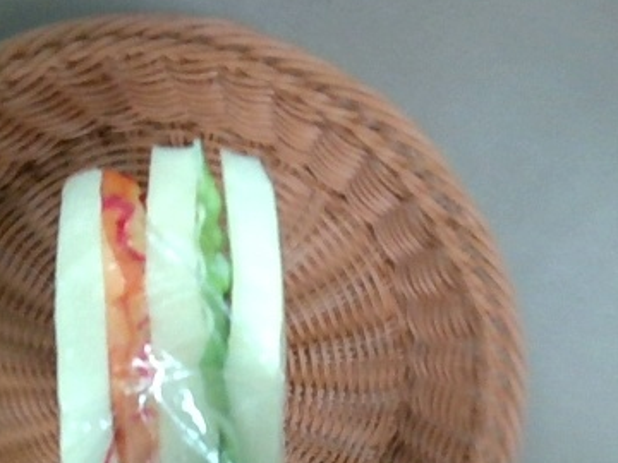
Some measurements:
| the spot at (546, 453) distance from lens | 12.5 inches |
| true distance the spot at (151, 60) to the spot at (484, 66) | 5.4 inches |
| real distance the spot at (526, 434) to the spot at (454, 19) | 7.6 inches |
